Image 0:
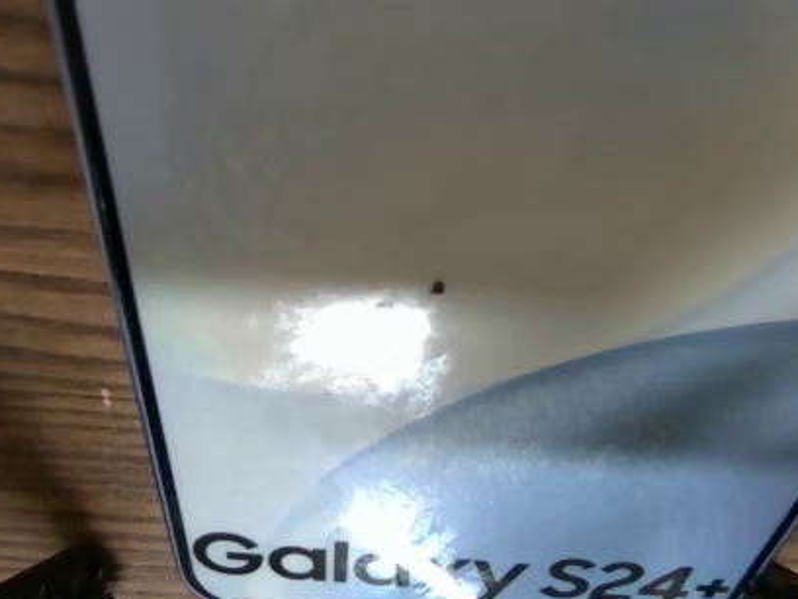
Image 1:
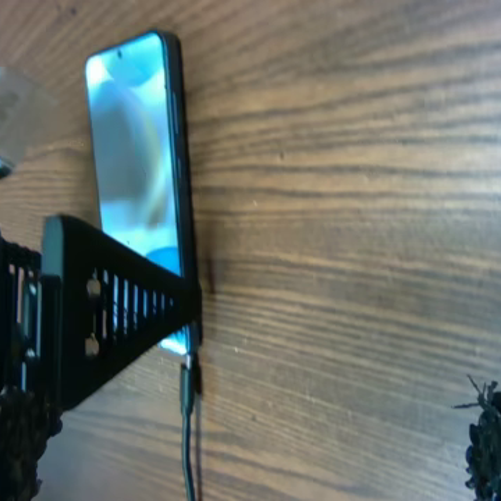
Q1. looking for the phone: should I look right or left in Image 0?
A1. right

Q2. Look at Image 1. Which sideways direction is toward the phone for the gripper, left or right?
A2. left

